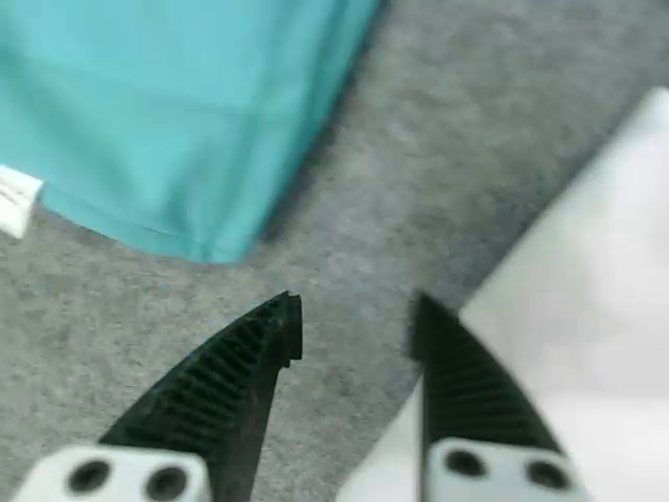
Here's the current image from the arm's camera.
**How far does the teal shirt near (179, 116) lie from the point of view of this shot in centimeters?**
14.5

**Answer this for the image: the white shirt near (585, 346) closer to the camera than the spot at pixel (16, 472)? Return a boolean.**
true

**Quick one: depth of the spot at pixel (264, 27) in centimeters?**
13.3

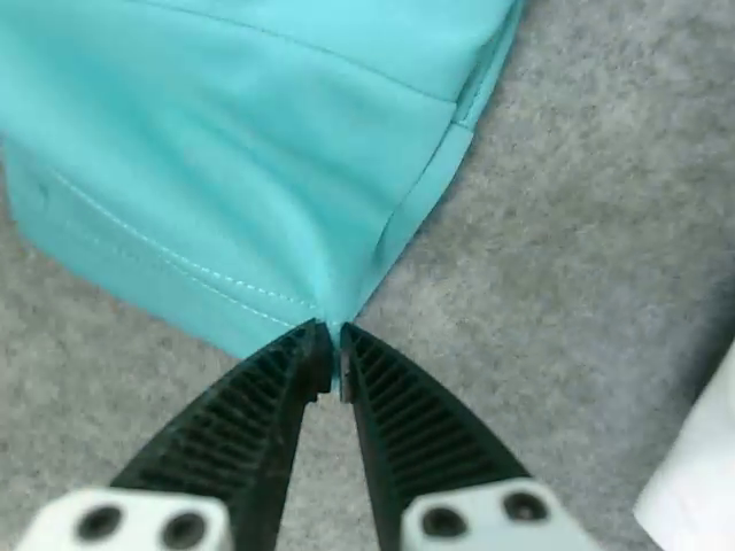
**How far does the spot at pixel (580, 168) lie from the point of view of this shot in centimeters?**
15.0

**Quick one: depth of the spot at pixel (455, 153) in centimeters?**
14.5

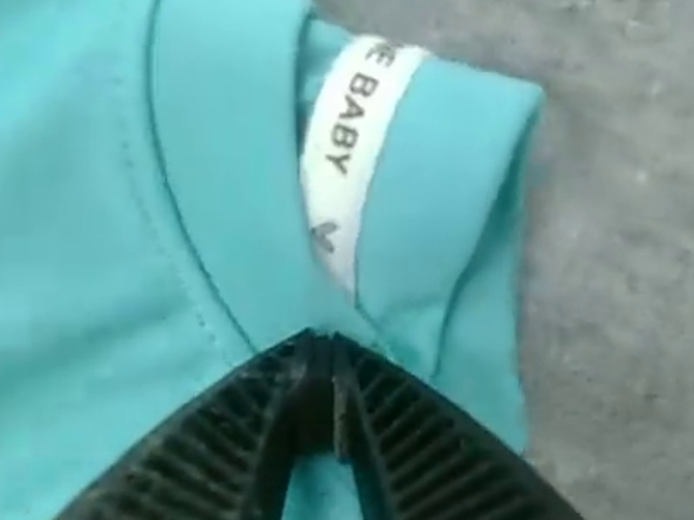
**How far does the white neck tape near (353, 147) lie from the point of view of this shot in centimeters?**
11.7

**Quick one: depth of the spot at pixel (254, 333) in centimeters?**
12.3

